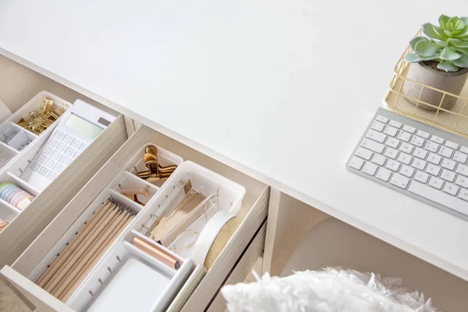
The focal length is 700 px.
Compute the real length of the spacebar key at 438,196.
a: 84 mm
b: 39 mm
a
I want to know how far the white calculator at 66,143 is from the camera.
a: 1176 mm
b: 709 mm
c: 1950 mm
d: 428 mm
a
